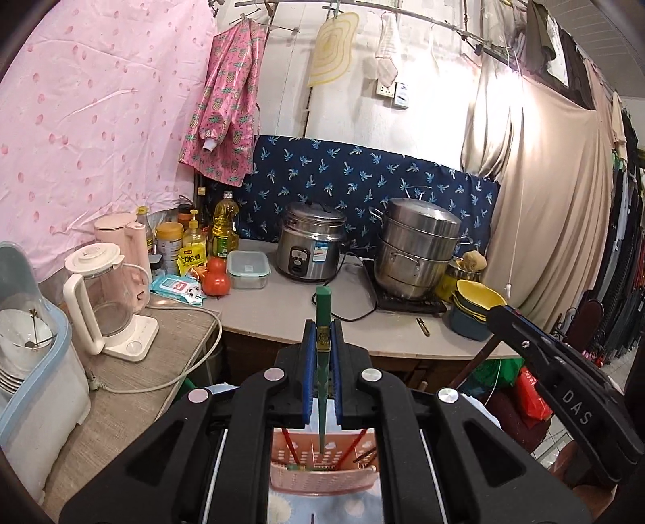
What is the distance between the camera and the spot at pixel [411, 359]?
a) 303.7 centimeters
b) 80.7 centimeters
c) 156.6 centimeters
b
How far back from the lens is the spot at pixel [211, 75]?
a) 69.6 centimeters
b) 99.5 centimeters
a
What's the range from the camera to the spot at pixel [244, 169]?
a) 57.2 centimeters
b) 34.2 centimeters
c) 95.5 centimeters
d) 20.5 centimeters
c
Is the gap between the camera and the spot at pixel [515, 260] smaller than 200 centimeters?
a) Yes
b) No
a
